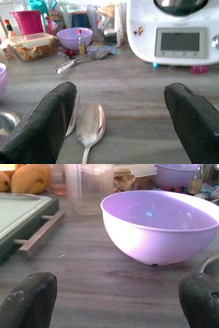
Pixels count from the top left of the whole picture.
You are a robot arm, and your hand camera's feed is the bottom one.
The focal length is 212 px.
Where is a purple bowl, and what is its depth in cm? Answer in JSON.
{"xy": [163, 225], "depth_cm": 28.7}
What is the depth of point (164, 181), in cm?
51.1
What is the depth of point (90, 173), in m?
0.345
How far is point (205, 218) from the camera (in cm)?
25.1
